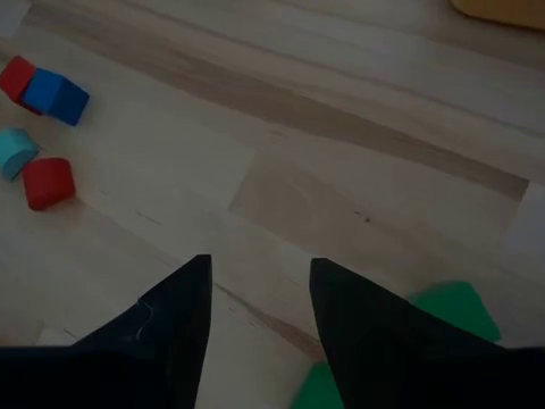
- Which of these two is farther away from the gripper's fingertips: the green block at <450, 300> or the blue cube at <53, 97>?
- the blue cube
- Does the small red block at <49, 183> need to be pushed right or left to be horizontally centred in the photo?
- right
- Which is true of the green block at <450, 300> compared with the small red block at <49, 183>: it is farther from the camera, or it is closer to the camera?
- closer
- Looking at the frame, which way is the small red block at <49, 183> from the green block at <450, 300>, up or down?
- up
